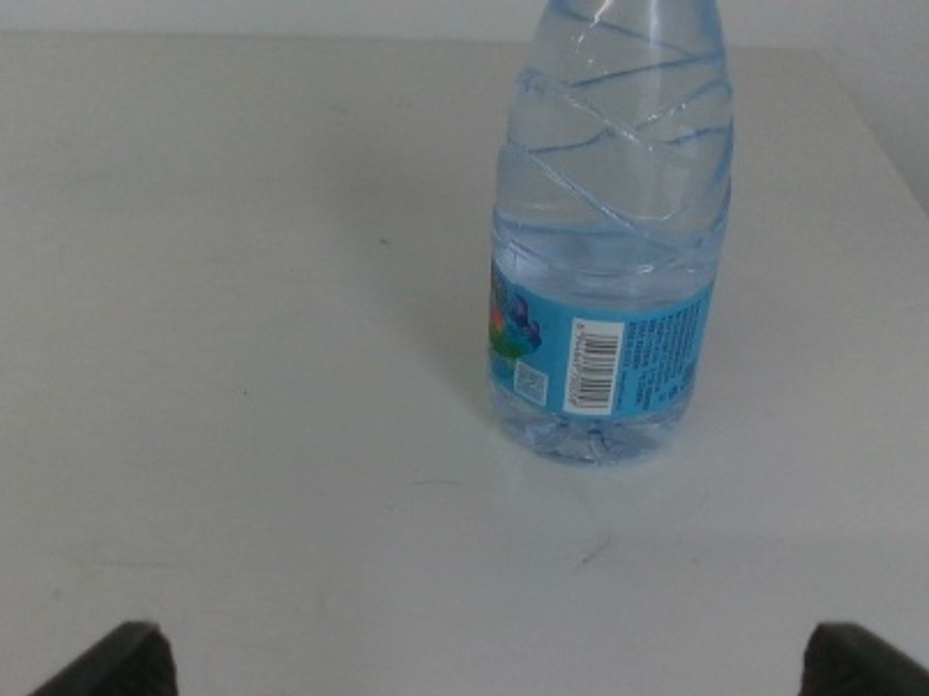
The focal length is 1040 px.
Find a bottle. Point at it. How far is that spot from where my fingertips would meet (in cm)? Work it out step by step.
Where the fingertips would meet: pixel (495, 690), depth ≈ 11.9 cm
Bottle: pixel (614, 157), depth ≈ 25.1 cm
Ahead = object depth - fingertip depth = 25.1 - 11.9 = 13.2 cm
Right of the fingertips ≈ 3.6 cm
Down from the fingertips ≈ -9.3 cm
Total distance = √(ahead² + right² + down²) = √(13.2² + 3.6² + (-9.3)²) = 16.5 cm
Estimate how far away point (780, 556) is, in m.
0.29
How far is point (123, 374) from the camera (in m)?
0.35
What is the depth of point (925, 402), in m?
0.35
